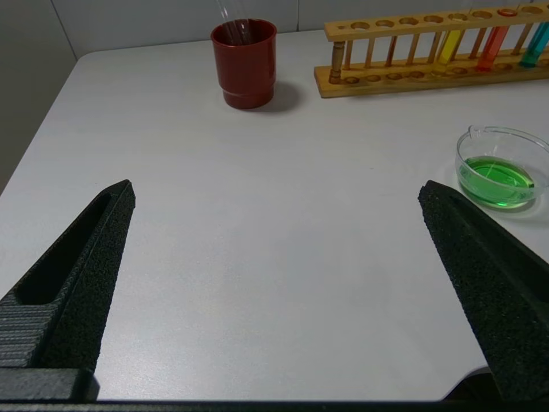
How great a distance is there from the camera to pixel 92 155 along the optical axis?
42.8cm

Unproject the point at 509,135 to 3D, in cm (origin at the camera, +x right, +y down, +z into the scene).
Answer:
(25.1, -7.5, 41.3)

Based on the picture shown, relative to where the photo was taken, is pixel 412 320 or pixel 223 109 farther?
pixel 223 109

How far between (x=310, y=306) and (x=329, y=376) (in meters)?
0.054

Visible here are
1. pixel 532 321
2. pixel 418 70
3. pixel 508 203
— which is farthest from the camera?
pixel 418 70

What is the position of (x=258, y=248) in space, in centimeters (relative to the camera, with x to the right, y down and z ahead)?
(-1.5, 3.9, 34.0)

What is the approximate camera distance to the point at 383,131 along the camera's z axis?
447 mm

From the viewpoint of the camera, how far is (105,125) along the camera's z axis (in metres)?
0.467

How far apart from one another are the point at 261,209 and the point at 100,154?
215mm

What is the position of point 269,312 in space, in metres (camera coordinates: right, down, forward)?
(-0.004, 0.086, 0.299)

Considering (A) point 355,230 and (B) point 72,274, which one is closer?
(B) point 72,274

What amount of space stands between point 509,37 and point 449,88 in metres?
0.174

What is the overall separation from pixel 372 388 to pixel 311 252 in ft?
0.386

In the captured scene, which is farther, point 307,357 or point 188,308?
point 188,308

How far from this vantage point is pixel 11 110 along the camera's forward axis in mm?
713

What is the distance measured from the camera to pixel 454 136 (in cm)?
43.9

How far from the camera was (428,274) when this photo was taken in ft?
1.050

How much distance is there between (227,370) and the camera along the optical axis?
0.883 ft

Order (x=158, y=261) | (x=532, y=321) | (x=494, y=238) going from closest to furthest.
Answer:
(x=532, y=321), (x=494, y=238), (x=158, y=261)

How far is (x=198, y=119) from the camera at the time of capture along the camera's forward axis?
0.471 meters

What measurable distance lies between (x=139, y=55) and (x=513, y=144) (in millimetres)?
543

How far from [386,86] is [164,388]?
0.437 meters

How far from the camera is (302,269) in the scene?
1.066 feet
